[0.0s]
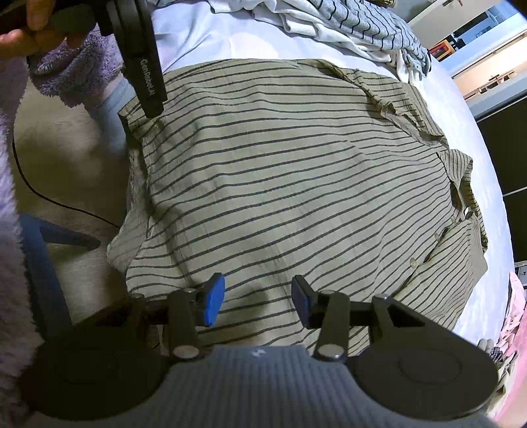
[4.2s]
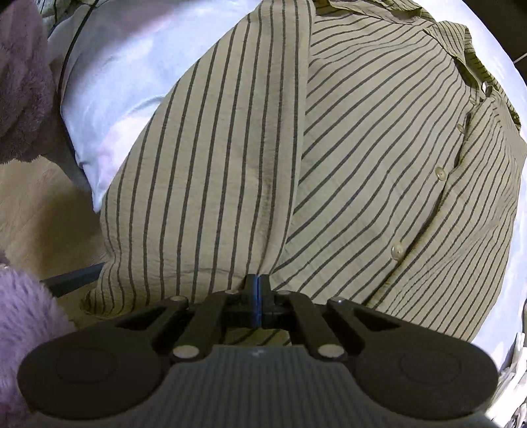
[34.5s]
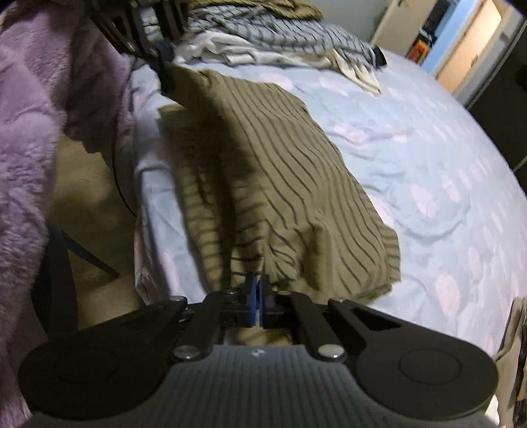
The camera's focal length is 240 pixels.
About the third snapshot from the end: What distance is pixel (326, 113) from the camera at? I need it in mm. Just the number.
286
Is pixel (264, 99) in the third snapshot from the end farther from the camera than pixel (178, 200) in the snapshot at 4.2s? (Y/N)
Y
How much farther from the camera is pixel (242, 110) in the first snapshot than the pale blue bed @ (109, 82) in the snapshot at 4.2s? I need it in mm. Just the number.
77
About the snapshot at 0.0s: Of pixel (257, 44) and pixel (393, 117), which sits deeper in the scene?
pixel (393, 117)
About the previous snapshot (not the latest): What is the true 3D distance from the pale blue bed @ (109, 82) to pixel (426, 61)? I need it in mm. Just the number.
386
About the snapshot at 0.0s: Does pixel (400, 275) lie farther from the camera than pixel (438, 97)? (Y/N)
N
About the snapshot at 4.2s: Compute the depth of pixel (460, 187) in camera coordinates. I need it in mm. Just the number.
179
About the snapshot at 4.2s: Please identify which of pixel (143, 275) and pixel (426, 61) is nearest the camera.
pixel (143, 275)
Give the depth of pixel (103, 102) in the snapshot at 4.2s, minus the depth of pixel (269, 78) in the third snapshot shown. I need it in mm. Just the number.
-276
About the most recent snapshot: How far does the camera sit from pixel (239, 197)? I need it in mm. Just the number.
216
